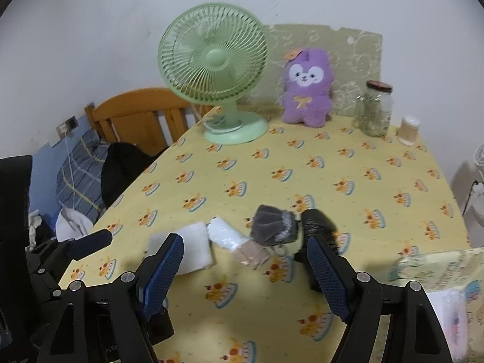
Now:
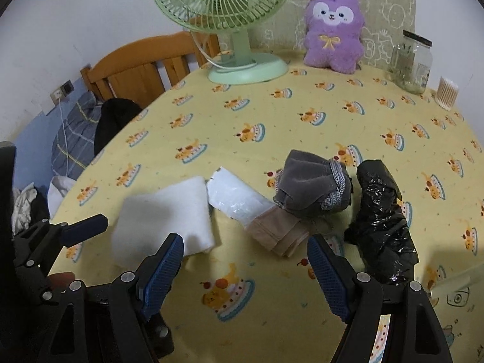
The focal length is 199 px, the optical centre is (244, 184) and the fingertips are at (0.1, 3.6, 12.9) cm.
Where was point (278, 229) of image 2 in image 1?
[251, 253]
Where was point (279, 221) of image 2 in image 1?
[252, 248]
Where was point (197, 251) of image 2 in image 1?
[201, 266]
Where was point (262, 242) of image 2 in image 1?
[242, 261]
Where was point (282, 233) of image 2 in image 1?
[253, 256]
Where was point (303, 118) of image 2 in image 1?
[274, 176]
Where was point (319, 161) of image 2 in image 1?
[275, 212]
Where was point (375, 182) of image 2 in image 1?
[310, 223]
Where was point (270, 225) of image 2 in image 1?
[246, 251]
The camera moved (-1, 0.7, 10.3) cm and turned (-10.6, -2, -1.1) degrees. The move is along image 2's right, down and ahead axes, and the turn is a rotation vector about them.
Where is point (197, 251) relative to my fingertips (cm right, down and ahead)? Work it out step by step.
In image 1: (201, 266)
Lens distortion: too large to triangulate
Estimated depth ≈ 13.5 cm
Right of the camera ≈ -3.4 cm
Down from the camera ≈ 4.8 cm
From the fingertips = (right, down, depth) - fingertips = (-3.4, 4.8, 13.5) - (0.1, 3.6, 12.9) = (-3.5, 1.2, 0.6) cm
Would the fingertips close on that exact spot? maybe
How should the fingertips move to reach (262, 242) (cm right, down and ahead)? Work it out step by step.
In image 1: (242, 261)
Lens distortion: too large to triangulate
Estimated depth ≈ 13.7 cm
Right of the camera = (x - centre x) * depth / focal length = (262 - 244) * 13.7 / 199 = 1.2 cm
Down from the camera = (y - centre y) * depth / focal length = (242 - 184) * 13.7 / 199 = 4.0 cm
From the fingertips = (right, down, depth) - fingertips = (1.2, 4.0, 13.7) - (0.1, 3.6, 12.9) = (1.1, 0.4, 0.8) cm
Would the fingertips close on that exact spot? maybe
